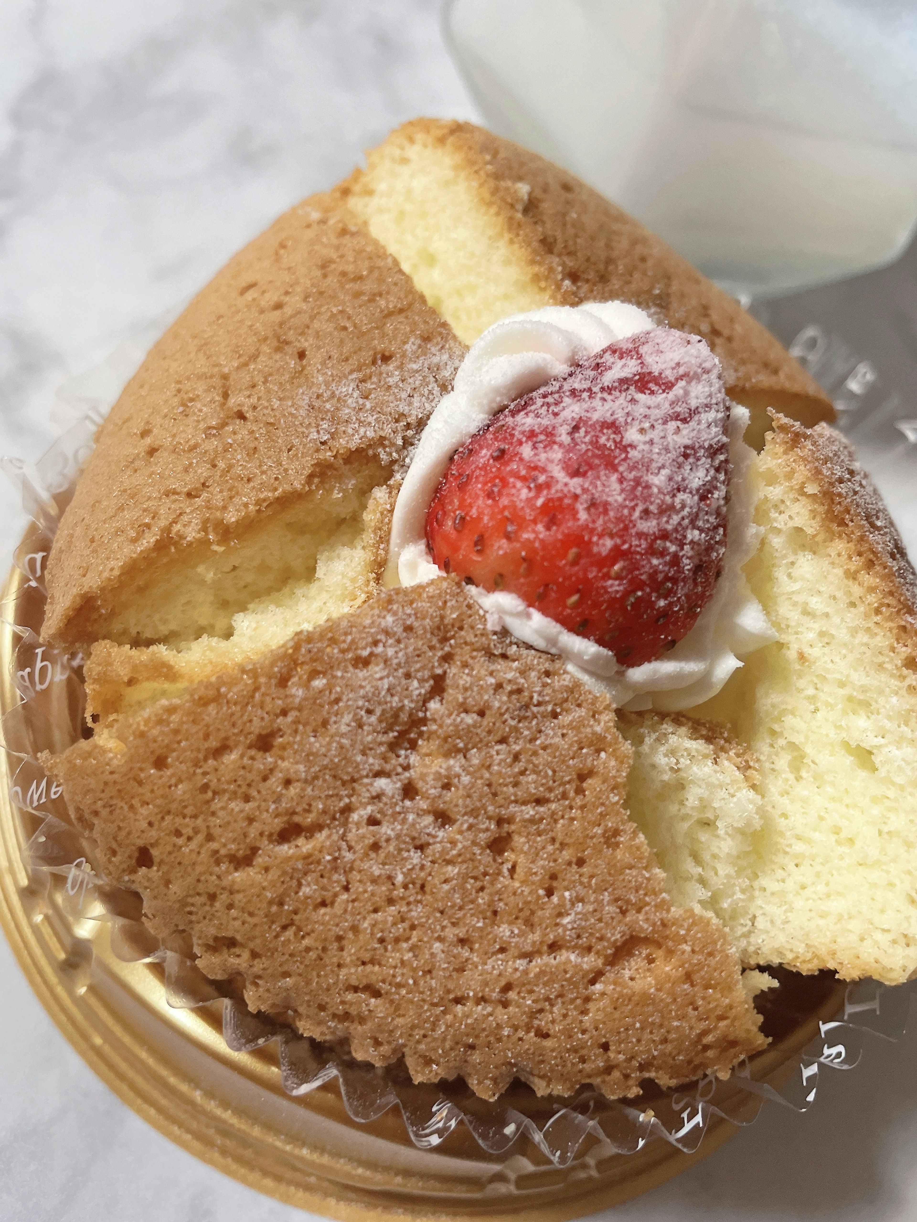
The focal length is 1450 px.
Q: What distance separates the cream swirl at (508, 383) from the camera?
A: ~15.1 cm.
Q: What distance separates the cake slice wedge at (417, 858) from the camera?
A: ~14.4 cm.
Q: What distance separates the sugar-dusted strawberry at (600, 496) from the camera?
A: ~14.1 cm.
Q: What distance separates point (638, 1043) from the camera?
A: ~14.7 cm.
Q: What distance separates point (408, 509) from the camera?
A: ~15.4 cm.
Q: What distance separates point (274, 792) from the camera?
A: ~14.3 cm.
